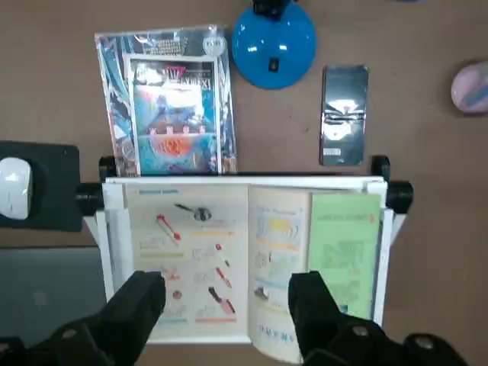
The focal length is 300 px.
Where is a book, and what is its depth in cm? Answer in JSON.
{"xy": [227, 245], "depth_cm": 42.1}
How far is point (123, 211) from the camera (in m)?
0.41
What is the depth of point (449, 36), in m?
0.48
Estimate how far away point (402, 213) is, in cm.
41.2
